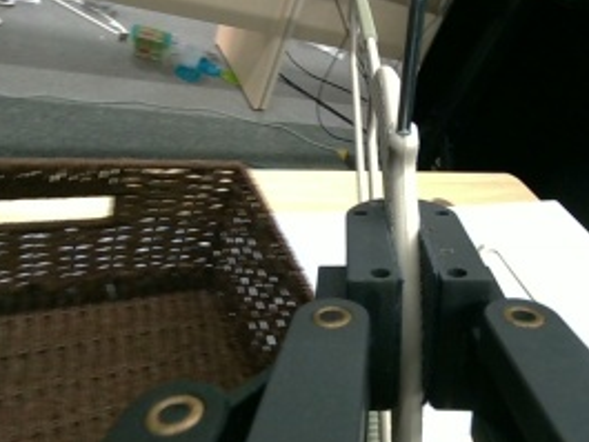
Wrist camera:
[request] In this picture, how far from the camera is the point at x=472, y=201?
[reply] That's 0.721 m.
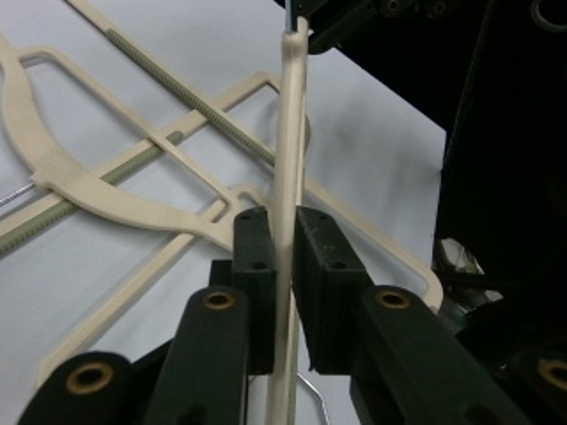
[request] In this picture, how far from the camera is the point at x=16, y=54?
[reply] That's 0.204 m.
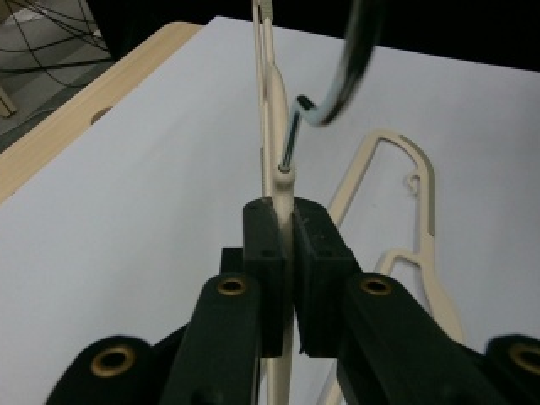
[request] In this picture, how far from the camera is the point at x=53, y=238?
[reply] That's 0.326 m.
